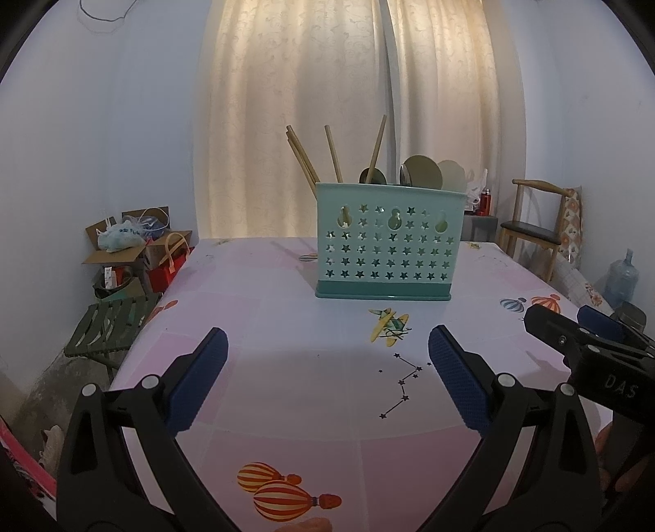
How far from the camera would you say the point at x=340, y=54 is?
Around 115.4 cm.

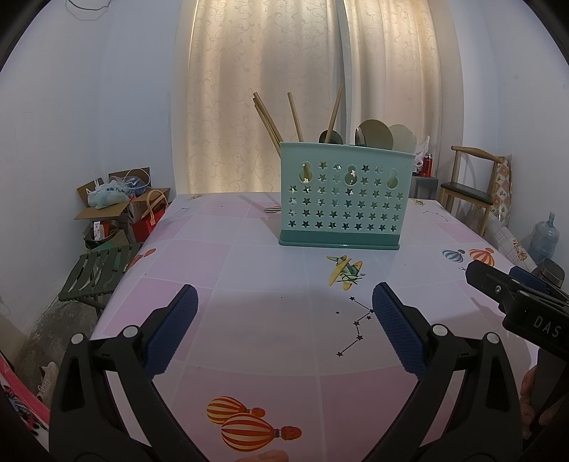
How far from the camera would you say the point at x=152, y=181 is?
Around 118.7 cm.

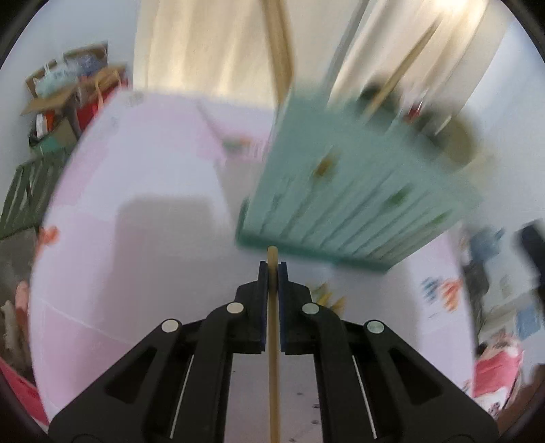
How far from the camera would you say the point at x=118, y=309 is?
Around 12.4 cm.

